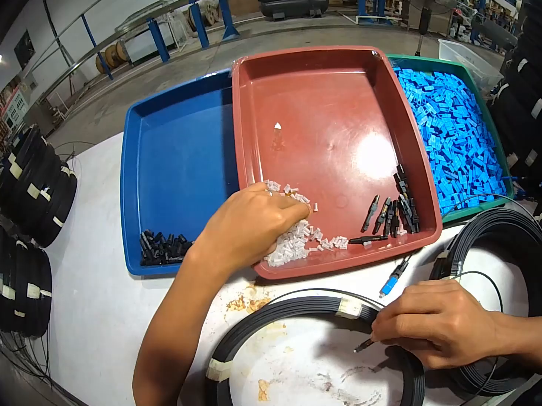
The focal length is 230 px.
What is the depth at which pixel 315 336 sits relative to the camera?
254 millimetres

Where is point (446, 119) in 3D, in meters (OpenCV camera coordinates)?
(0.315, -0.156, 0.304)

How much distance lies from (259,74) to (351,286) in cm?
37.5

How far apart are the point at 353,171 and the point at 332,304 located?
0.652ft

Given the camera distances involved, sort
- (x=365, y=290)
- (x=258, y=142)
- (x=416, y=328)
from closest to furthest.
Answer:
(x=416, y=328) < (x=365, y=290) < (x=258, y=142)

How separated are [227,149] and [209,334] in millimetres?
280

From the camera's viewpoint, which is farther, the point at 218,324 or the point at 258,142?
the point at 258,142

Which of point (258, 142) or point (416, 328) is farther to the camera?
point (258, 142)

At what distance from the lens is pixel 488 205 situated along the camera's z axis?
0.856 ft

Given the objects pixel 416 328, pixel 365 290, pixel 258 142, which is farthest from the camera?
pixel 258 142

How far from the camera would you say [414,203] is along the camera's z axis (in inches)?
11.64

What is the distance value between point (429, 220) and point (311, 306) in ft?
0.675

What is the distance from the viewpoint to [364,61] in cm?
34.5

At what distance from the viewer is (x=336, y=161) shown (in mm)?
333

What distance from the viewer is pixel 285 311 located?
24.1cm

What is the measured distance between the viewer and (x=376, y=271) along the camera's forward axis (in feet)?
0.933

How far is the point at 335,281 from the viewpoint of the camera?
11.41 inches

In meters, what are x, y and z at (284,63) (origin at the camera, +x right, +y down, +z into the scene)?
(0.017, -0.245, 0.349)

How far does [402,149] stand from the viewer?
0.308m

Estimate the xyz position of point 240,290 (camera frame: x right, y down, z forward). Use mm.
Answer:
(-44, 122, 304)

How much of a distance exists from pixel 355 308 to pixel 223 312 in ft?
0.587

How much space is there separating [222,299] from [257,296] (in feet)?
0.171
